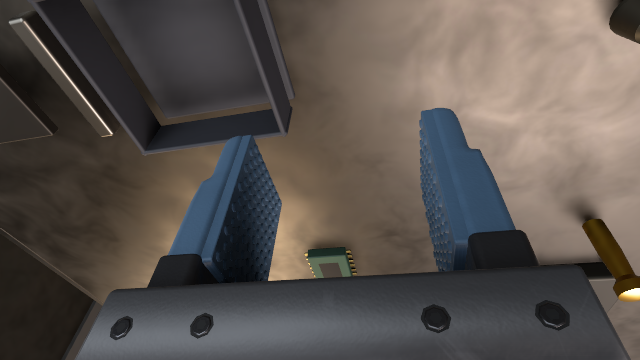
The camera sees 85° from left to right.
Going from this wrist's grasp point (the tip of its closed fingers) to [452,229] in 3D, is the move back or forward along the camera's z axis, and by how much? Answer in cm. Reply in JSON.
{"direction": "back", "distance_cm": 5.3}

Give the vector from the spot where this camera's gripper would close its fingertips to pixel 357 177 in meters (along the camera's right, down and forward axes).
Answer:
(0.030, 0.004, 0.226)

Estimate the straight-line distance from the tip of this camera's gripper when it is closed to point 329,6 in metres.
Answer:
0.159

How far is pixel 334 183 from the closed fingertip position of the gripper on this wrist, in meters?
0.235

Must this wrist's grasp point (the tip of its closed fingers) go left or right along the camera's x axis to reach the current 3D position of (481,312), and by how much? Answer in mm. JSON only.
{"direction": "right", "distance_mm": 19}

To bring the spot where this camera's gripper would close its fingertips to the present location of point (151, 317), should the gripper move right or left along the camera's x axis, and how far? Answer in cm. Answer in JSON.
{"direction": "left", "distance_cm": 4.2}

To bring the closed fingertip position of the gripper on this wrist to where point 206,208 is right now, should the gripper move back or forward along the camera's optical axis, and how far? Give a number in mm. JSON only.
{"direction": "back", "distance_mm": 32}

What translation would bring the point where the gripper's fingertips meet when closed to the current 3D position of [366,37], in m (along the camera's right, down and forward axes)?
(0.026, -0.098, 0.124)

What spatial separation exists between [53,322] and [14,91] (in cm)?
138.3

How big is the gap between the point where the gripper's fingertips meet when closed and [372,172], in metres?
0.224

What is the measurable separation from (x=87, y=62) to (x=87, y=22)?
28 mm

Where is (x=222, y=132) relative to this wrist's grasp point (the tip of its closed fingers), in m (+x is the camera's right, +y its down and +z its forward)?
(-0.083, -0.030, 0.134)

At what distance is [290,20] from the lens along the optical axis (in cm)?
25.0

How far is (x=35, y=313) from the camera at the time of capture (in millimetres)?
1210

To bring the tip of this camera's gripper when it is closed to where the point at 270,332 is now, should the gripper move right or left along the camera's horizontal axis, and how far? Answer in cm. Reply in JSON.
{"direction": "left", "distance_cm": 1.7}

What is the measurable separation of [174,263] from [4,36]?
0.311 metres

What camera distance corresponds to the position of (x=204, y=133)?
27.0cm

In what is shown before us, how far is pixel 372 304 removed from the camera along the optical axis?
6.2 cm

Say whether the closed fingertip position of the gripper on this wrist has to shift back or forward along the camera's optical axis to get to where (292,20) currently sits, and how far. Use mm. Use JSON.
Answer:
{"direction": "forward", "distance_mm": 119}

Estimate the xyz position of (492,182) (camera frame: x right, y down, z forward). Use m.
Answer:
(0.042, 0.001, 0.085)
